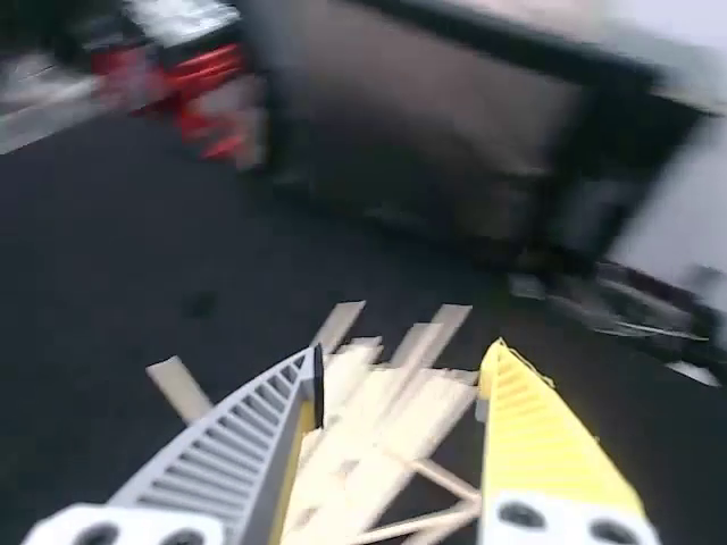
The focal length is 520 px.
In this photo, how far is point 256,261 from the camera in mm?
427

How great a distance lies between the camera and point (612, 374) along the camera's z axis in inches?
16.76

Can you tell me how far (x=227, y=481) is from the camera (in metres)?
0.083

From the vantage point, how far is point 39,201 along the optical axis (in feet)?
1.379

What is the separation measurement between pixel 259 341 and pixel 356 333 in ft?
0.244

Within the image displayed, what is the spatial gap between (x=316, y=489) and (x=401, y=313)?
161mm

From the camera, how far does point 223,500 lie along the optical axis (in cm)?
8.0

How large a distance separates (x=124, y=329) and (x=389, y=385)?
0.617ft

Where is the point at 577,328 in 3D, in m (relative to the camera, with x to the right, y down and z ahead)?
(0.197, 0.055, 0.452)

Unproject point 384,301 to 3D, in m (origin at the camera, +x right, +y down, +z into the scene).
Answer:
(0.027, 0.029, 0.427)

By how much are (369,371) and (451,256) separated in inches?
6.30

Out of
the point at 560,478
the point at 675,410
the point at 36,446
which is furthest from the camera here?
the point at 675,410

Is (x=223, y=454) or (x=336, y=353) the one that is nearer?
(x=223, y=454)

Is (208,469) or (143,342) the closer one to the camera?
(208,469)

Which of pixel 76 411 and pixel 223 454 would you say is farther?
pixel 76 411

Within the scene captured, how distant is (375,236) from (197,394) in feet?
0.715

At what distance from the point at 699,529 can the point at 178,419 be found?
14.04 inches

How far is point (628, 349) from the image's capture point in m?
0.450

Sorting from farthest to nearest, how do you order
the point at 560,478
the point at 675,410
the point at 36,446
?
the point at 675,410, the point at 36,446, the point at 560,478

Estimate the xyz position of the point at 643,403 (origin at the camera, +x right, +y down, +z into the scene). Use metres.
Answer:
(0.232, 0.109, 0.412)

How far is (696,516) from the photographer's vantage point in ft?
1.167

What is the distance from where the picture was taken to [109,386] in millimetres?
326

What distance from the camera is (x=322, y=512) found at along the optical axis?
0.298m
